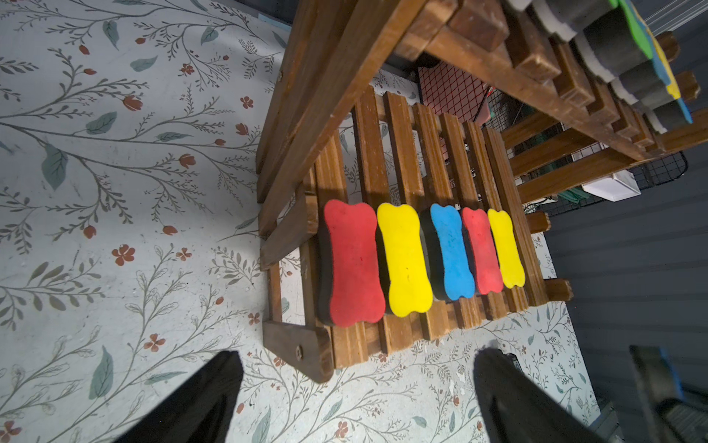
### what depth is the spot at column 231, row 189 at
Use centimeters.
Around 28.4 cm.

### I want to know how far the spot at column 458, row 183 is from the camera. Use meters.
0.255 m or so.

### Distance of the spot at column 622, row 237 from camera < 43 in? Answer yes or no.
Yes.

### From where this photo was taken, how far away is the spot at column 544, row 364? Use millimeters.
It's about 489 mm away.

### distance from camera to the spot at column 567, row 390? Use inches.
Depth: 19.8 in.

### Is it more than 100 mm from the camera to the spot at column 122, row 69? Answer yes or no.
Yes.

